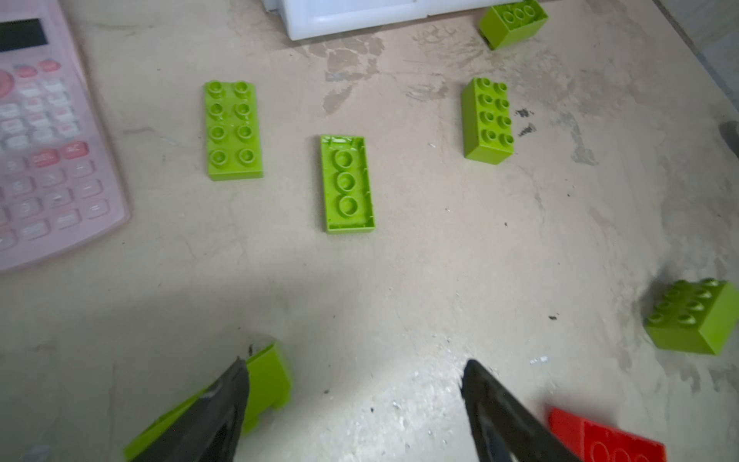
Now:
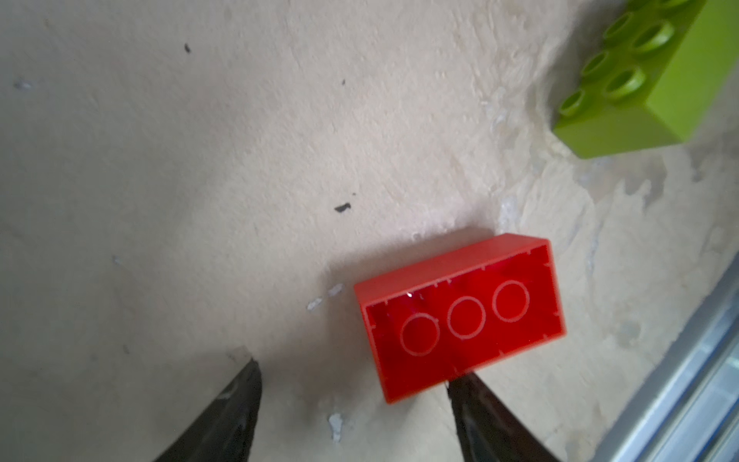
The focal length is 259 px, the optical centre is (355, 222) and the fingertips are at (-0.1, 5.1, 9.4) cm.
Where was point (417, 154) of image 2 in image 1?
[585, 308]
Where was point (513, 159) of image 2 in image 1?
[626, 332]
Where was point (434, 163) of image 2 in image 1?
[592, 316]
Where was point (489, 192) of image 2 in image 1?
[616, 344]
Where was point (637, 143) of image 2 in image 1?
[690, 349]
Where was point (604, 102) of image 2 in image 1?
[676, 323]
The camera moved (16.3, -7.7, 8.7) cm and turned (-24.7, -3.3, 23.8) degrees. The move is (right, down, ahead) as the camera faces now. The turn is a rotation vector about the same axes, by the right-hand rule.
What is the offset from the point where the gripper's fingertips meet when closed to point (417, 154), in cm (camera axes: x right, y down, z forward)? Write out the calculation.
In image 1: (585, 308)
Lens distortion: small
Without the rotation = (585, 308) rotated by (24.7, 3.3, -23.8) degrees = (614, 86)
Disparity in x = 614 - 417 = 197 px
Pixels from centre = 614 - 355 = 259 px
Depth = (focal length * move right - pixels from centre * move ahead) / disparity = (259 * 16.3 - 259 * 8.7) / 197 = (4221.7 - 2253.3) / 197 = 1968.4 / 197 = 10.0 cm
Right of the camera = (x - centre x) * depth / focal length = (417 - 355) * 10.0 / 259 = 2.4 cm
Down from the camera = (y - centre y) * depth / focal length = (154 - 222) * 10.0 / 259 = -2.6 cm
From the fingertips = (right, down, depth) - fingertips = (2.4, -2.6, 10.0) - (-0.1, 5.1, 9.4) = (2.5, -7.7, 0.6) cm
If I closed now, would that point be between the fingertips? no
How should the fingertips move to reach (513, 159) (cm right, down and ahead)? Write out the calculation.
In image 1: (626, 332)
Lens distortion: small
Without the rotation = (626, 332) rotated by (24.7, 3.3, -23.8) degrees = (661, 93)
Disparity in x = 661 - 513 = 148 px
Pixels from centre = 661 - 355 = 306 px
Depth = (focal length * move right - pixels from centre * move ahead) / disparity = (259 * 16.3 - 306 * 8.7) / 148 = (4221.7 - 2662.2) / 148 = 1559.5 / 148 = 10.5 cm
Right of the camera: about 6.5 cm
Down from the camera: about -2.4 cm
From the fingertips = (right, down, depth) - fingertips = (6.5, -2.4, 10.5) - (-0.1, 5.1, 9.4) = (6.6, -7.5, 1.1) cm
If I closed now, would that point be between the fingertips? no
